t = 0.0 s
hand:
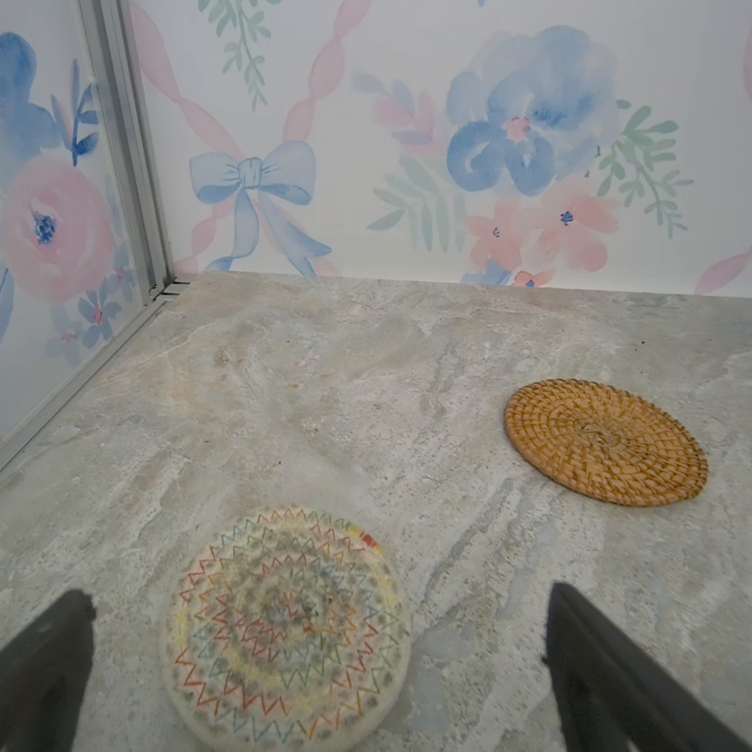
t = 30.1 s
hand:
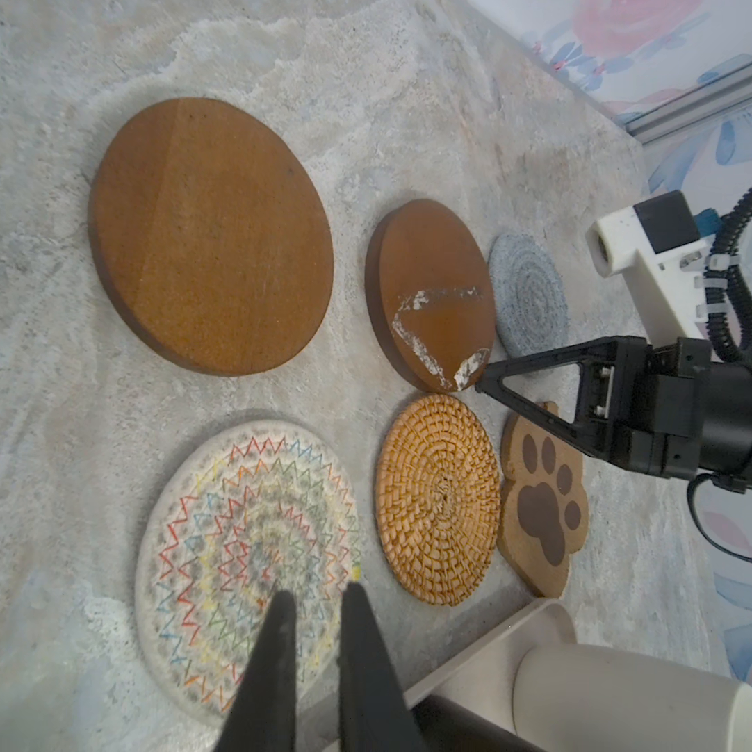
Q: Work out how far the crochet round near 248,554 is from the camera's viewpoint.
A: Approx. 18.4 cm
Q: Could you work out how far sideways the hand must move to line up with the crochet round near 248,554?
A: 2.3 cm to the left
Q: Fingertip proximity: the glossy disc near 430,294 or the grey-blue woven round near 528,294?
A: The glossy disc
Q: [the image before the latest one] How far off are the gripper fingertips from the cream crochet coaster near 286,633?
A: Approx. 11.9 cm
